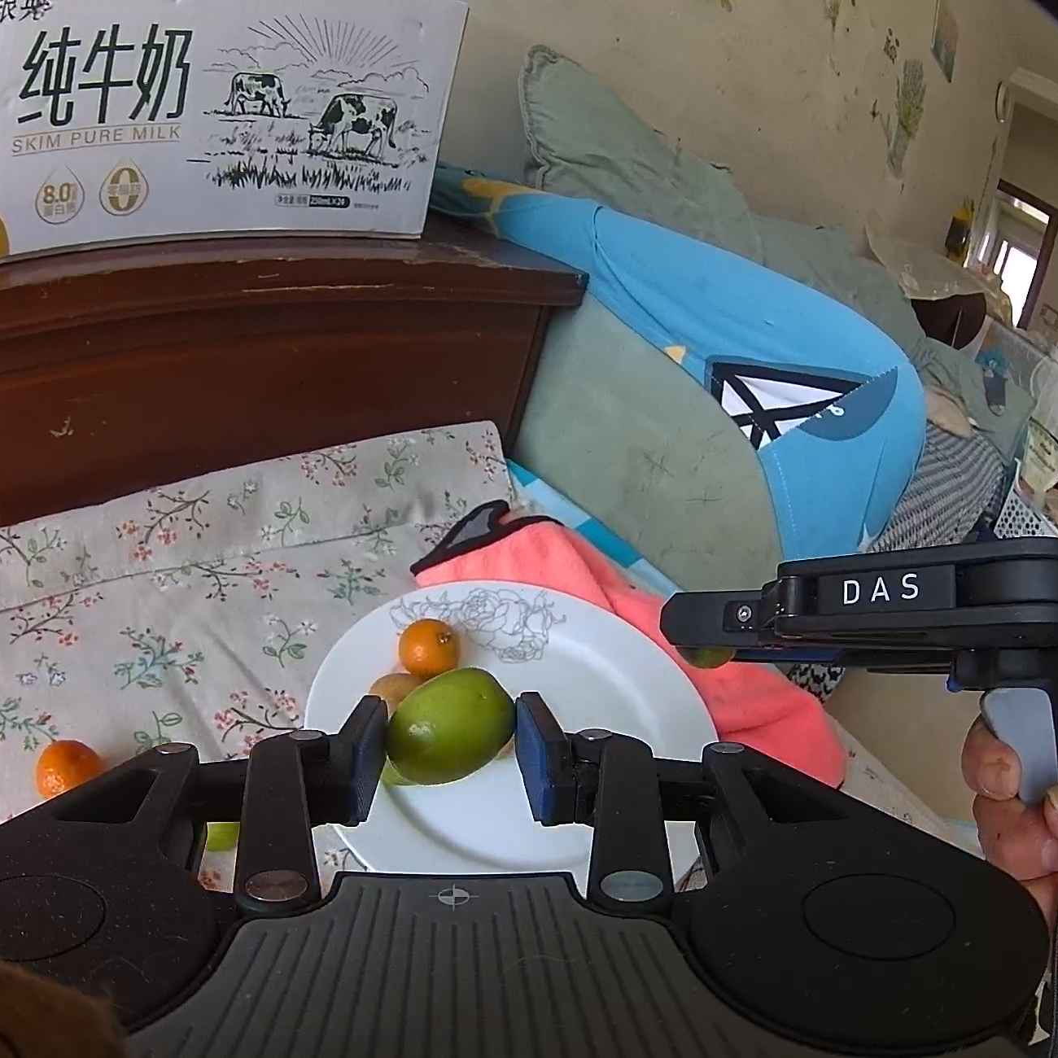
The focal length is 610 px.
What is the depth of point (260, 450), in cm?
39.7
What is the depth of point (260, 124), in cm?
29.7
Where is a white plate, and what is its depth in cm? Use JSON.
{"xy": [597, 674], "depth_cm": 32.6}
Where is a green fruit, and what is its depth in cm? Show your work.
Location: (452, 725)
Opposite edges: (421, 686), (476, 770)
Size in the image = √((476 − 421)² + (770 − 686)²) = 100 px
True size ≈ 2.4 cm
Distance from the camera = focal length × true size / size in the image = 610 × 2.4 / 100 = 14.6 cm
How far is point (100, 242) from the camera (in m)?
0.285
